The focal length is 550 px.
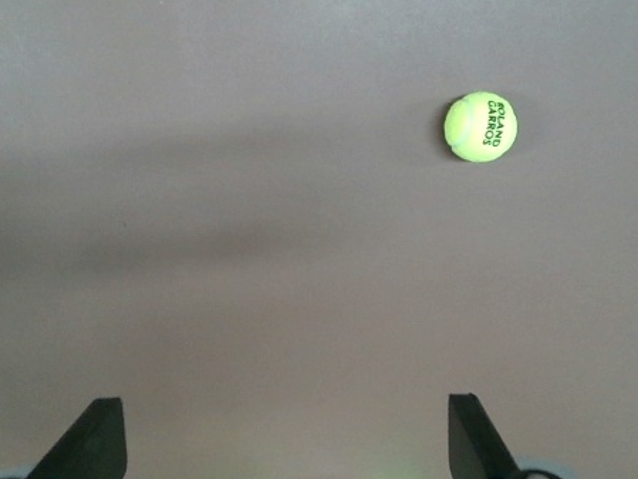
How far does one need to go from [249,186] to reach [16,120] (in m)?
0.253

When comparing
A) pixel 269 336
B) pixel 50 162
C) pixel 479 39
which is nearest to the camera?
pixel 479 39

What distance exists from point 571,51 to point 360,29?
0.712 feet

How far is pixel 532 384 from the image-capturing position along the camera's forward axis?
67.2 centimetres

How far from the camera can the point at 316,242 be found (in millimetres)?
612

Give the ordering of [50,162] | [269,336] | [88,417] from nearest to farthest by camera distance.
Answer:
[88,417] < [50,162] < [269,336]

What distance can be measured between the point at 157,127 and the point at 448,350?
0.416m

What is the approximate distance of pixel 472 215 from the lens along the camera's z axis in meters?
0.601

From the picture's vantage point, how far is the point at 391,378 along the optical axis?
670mm

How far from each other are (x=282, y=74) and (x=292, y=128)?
0.184 ft

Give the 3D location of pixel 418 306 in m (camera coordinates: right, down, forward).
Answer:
(0.114, 0.076, 0.638)

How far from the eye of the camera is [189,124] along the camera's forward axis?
22.40 inches

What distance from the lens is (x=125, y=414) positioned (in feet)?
2.257

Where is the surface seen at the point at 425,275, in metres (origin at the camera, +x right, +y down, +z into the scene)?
(0.120, 0.039, 0.625)

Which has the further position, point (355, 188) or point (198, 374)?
point (198, 374)

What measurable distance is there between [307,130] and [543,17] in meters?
0.262

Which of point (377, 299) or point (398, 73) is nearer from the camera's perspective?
point (398, 73)

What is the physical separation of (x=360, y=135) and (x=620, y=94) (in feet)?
0.897

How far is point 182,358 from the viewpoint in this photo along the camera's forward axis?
2.175 feet

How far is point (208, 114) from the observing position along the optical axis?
565mm

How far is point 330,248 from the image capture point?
24.19 inches

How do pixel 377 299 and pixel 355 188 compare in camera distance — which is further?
pixel 377 299

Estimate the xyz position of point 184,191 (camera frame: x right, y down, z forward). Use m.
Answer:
(-0.146, -0.053, 0.593)
